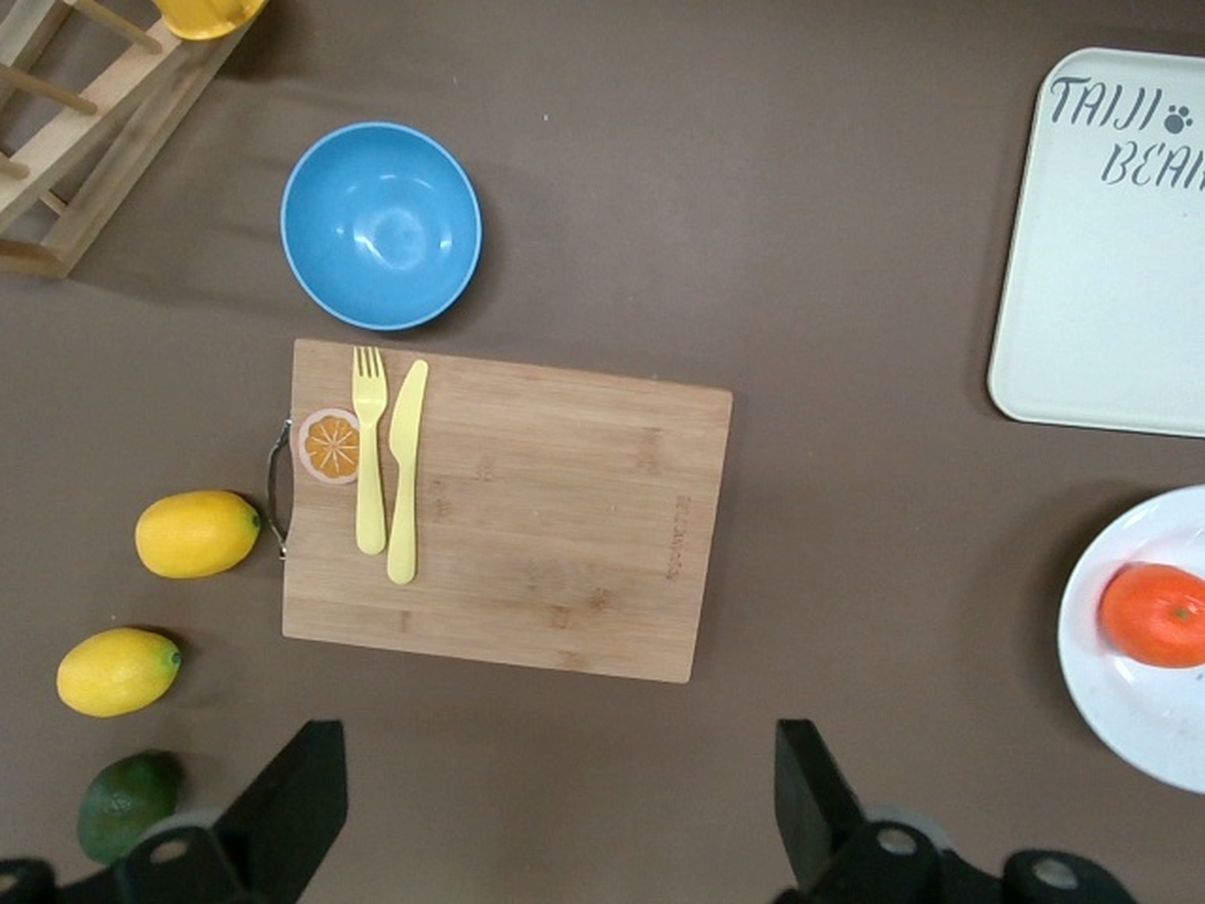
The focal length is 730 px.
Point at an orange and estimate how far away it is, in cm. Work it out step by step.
Pixel: (1155, 618)
Opposite edges: (1150, 564), (1150, 663)
Apparent size = 663 - 564 = 99 px
Actual size ≈ 7.6 cm
Distance from the camera = focal length · actual size / apparent size = 730 · 7.6 / 99 = 56.0 cm
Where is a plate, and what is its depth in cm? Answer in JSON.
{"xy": [1130, 701], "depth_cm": 60.8}
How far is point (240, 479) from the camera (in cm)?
57.5
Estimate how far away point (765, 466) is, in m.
0.57
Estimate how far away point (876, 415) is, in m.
0.57
